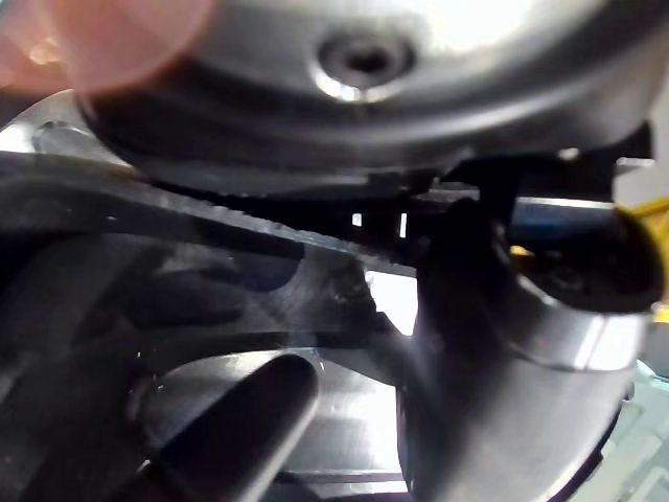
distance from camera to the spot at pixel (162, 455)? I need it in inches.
3.1
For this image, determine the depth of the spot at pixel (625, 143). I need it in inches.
1.9
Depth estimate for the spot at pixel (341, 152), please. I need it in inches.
2.0
